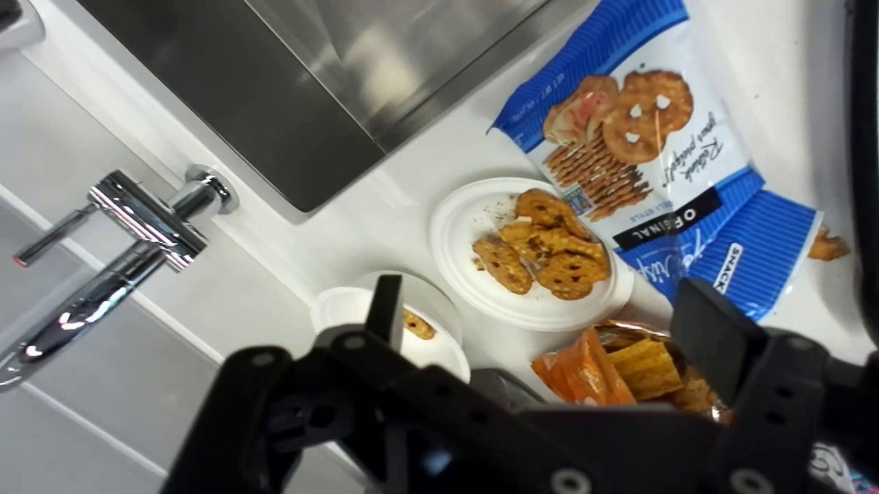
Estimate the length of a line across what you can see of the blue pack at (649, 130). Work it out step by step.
Real size ~ 14.8 cm
Endpoints: (567, 42), (787, 278)
Apparent size = sqrt((787 - 567)**2 + (278 - 42)**2) = 323 px
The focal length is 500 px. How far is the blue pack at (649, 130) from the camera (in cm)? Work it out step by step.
Depth = focal length * real size / apparent size = 500 * 14.8 / 323 = 22.9 cm
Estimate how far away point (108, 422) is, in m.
0.42
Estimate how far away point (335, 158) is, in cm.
54.9
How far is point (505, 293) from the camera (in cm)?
41.8
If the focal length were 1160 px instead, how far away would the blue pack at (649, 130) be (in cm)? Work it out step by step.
Depth = focal length * real size / apparent size = 1160 * 14.8 / 323 = 53.2 cm
